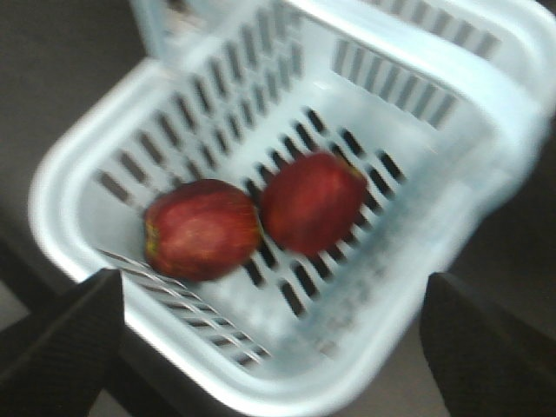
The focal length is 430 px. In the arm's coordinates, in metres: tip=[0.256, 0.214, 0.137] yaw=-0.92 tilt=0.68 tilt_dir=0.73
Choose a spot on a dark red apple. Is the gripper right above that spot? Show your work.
Dark red apple: at (201, 229)
Going straight down, the gripper lands at: (291, 321)
Error right in the picture ≈ -0.058 m
Error up in the picture ≈ 0.056 m
Picture right, in the arm's axes = (cos(yaw), sin(yaw)) = (cos(-0.92), sin(-0.92)) = (0.606, -0.796)
Picture up, in the arm's axes = (-sin(yaw), cos(yaw)) = (0.796, 0.606)
Move = error right × picture right + error up × picture up = -0.058 × (0.606, -0.796) + 0.056 × (0.796, 0.606) = (0.009, 0.080) m
Goal = tip + move = (0.256, 0.214) + (0.009, 0.080) = (0.265, 0.294) m
Length of the move = √(0.009² + 0.080²) = 0.081 m
Lined up (within 0.02 m)? 0.081 ≥ 0.02, so no
